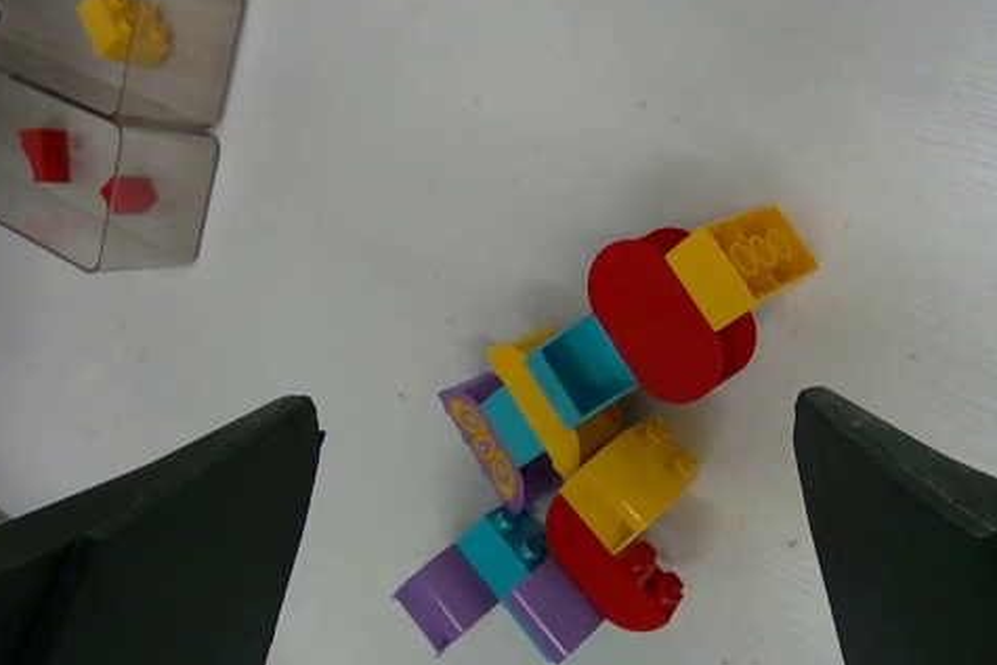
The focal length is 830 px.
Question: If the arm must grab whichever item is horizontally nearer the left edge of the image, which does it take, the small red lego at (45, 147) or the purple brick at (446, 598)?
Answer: the small red lego

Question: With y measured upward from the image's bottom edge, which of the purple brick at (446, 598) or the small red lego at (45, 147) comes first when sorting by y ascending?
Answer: the purple brick

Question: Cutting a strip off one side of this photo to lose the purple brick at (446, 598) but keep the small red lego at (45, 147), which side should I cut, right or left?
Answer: right

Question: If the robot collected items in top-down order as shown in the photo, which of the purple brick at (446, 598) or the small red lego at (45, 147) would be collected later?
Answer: the purple brick

